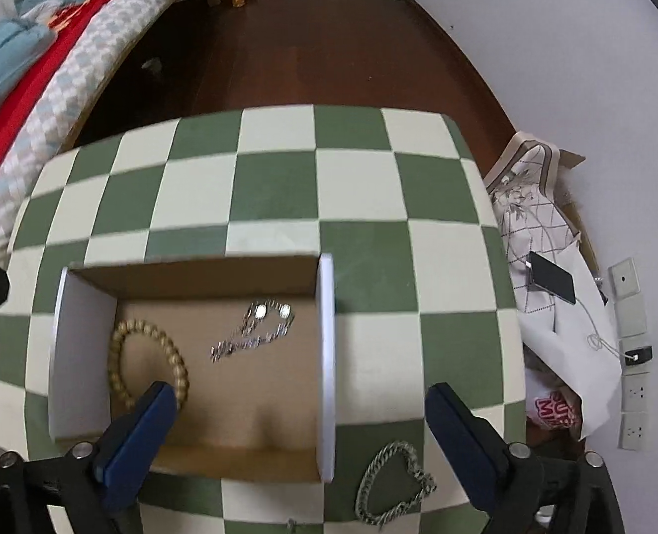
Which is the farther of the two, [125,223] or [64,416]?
[125,223]

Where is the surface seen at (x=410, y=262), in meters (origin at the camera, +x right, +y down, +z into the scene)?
(0.066, -0.005, 0.243)

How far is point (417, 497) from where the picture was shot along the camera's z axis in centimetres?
17.6

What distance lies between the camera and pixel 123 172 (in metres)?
0.26

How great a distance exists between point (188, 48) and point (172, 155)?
1.34 metres

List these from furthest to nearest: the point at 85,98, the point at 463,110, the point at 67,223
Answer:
the point at 463,110, the point at 85,98, the point at 67,223

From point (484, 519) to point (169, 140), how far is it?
476mm

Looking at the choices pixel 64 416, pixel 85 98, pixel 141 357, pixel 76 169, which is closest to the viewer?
pixel 64 416

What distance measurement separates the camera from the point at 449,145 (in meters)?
0.30

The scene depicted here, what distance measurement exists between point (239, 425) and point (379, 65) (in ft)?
4.29

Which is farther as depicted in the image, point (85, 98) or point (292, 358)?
point (85, 98)

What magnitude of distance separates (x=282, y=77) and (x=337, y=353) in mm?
1099

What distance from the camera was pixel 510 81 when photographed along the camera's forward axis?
31.95 inches

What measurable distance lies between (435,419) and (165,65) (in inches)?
61.43

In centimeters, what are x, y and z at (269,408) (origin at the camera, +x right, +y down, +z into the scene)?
(-4.0, 9.8, 19.5)

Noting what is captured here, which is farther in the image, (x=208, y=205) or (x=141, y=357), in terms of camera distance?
(x=208, y=205)

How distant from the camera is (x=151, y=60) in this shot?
98.7 centimetres

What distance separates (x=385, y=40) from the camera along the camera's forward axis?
1.15 metres

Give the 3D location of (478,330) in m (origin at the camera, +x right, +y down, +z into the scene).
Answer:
(0.123, 0.049, 0.226)

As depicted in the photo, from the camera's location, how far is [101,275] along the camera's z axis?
16.7 centimetres

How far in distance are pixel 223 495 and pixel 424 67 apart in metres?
1.47

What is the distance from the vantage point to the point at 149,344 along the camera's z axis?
0.20 meters

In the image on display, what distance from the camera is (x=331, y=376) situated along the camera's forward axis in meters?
0.14
